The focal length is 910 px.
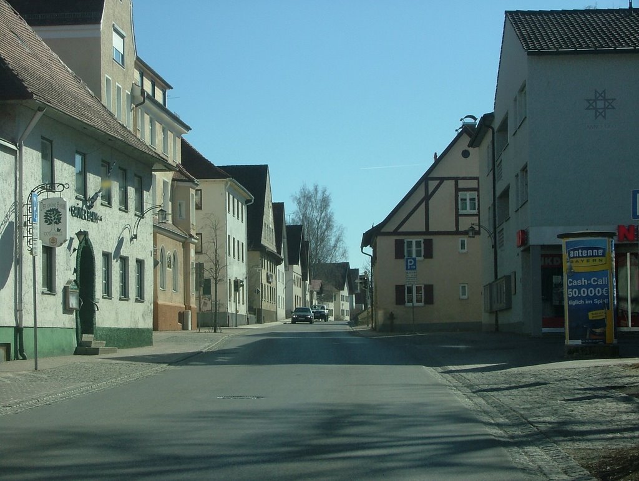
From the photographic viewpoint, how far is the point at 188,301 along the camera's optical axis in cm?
4981

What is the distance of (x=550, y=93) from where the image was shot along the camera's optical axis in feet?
94.7

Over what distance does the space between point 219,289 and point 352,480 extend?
183 ft

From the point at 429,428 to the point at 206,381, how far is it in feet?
22.4

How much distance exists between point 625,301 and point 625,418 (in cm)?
1903

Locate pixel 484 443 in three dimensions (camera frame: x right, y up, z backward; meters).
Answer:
(1.66, -2.04, -9.16)

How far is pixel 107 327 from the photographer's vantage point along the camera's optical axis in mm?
27922

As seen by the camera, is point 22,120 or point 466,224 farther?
point 466,224

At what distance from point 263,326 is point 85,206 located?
124 ft

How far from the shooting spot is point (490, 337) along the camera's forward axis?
1242 inches

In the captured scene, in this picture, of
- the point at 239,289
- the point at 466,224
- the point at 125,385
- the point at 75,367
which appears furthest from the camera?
the point at 239,289

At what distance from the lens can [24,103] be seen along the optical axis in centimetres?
2192

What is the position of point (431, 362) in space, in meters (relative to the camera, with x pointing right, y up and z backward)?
(2.59, -2.81, -21.09)

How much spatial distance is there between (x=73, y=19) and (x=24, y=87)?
45.6 feet

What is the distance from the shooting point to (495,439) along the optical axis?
9445 mm

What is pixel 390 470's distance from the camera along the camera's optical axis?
7.69 meters

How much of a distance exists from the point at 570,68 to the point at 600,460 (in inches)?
896

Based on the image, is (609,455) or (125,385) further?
(125,385)

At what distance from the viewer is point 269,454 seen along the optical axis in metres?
8.43

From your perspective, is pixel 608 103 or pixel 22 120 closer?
pixel 22 120

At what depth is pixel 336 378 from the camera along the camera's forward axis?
1636 cm

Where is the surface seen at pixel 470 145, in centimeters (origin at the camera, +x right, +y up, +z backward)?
(727, 458, -4384)

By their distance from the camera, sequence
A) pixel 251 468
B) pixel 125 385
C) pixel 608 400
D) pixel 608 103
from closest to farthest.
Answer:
1. pixel 251 468
2. pixel 608 400
3. pixel 125 385
4. pixel 608 103
